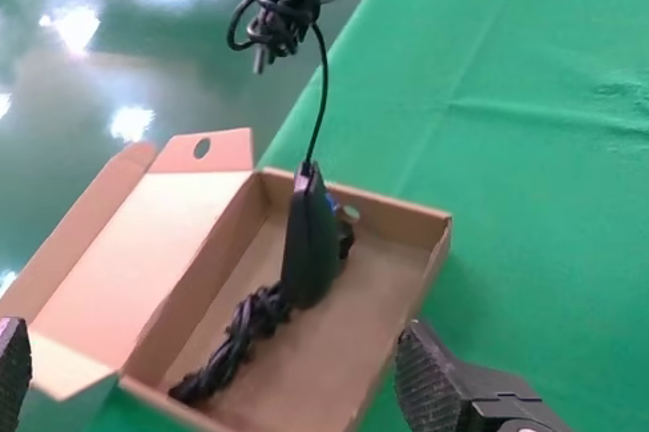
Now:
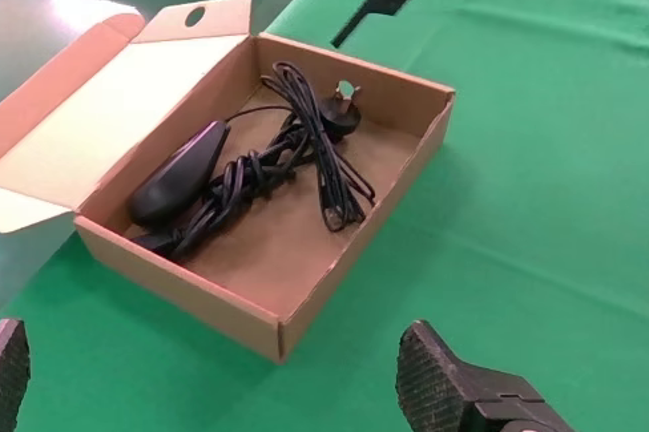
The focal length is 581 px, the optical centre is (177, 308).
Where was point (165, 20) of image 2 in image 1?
[175, 150]
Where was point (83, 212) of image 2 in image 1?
[125, 371]
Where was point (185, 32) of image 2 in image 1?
[195, 164]
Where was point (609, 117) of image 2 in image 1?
[608, 210]
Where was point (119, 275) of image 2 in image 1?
[164, 418]
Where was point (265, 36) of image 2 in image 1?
[268, 171]
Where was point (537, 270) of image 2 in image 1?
[553, 382]
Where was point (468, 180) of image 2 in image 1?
[477, 290]
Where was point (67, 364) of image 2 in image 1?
out of view
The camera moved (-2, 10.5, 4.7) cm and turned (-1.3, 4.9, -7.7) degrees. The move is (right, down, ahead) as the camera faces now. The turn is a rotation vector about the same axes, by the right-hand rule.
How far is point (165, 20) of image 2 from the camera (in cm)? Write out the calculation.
Same point in image 1: (175, 150)
Lens distortion: small
With the camera's turn undone = (175, 150) rotated by (1.3, -4.9, 7.7) degrees = (147, 133)
Disparity in y = 133 - 20 = 113 px
Pixels from centre = 133 - 308 = -175 px
Depth = (focal length × move down - pixels from centre × move ahead) / disparity = (581 × 10.5 - (-175) × 4.7) / 113 = (6100.5 - (-822.5)) / 113 = 6923 / 113 = 61.3 cm
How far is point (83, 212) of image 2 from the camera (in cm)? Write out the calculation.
Same point in image 1: (125, 371)
Lens distortion: small
With the camera's turn undone = (125, 371) rotated by (1.3, -4.9, 7.7) degrees = (68, 347)
Disparity in y = 347 - 212 = 135 px
Pixels from centre = 347 - 308 = 39 px
Depth = (focal length × move down - pixels from centre × move ahead) / disparity = (581 × 10.5 - 39 × 4.7) / 135 = (6100.5 - 183.3) / 135 = 5917.2 / 135 = 43.8 cm
